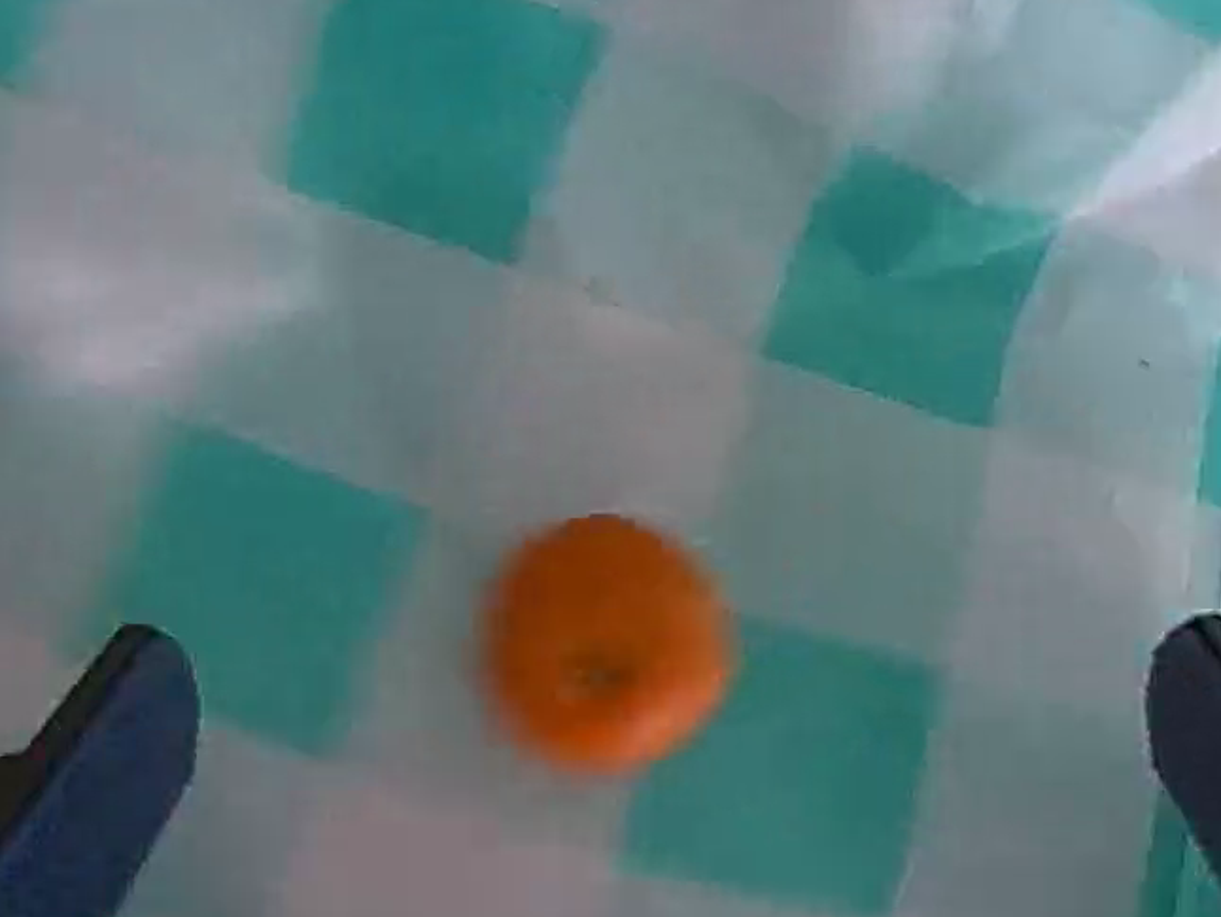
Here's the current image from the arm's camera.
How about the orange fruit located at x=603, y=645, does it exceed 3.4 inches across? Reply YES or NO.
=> NO
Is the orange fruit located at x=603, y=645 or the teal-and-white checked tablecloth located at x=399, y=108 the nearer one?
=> The orange fruit
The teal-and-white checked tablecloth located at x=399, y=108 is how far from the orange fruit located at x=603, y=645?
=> 0.116 metres
